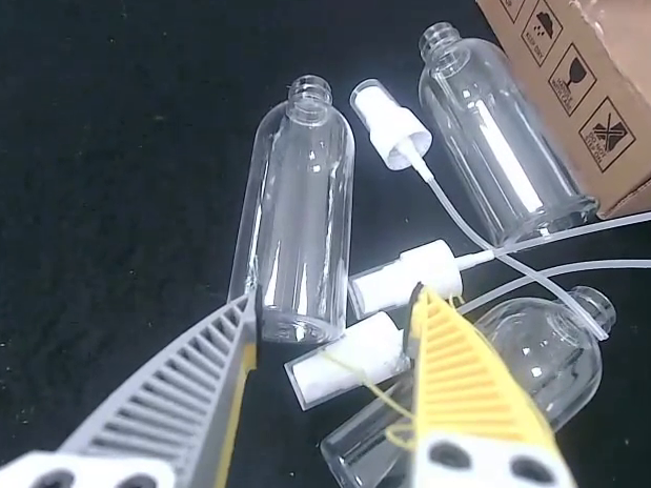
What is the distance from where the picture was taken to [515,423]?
87mm

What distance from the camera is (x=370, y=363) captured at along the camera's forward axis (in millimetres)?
174

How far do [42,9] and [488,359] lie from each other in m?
0.31

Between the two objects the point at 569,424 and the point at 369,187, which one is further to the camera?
the point at 369,187

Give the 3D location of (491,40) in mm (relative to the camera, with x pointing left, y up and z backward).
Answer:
(-97, 119, -283)

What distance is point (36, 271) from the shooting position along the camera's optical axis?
19.9 centimetres

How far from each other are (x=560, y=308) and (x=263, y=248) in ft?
0.35

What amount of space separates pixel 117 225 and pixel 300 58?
0.438 feet

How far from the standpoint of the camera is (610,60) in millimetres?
203

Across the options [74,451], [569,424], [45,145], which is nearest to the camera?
[74,451]

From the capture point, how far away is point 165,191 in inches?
8.62

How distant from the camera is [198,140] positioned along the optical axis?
0.765 ft

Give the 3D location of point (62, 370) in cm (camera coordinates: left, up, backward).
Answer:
(10.0, -4.8, -18.2)

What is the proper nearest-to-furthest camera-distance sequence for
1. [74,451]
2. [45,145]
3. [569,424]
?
[74,451]
[569,424]
[45,145]

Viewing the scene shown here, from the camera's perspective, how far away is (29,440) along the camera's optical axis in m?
0.17

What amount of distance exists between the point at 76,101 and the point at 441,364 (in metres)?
0.23

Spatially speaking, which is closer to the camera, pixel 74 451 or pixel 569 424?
pixel 74 451

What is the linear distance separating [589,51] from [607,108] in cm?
2.8

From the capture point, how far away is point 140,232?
0.21m

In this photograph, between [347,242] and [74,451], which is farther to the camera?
[347,242]

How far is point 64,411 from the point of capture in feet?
0.57

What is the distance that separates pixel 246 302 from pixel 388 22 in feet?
0.72

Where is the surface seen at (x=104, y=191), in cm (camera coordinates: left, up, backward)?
(10.1, 2.4, -21.7)
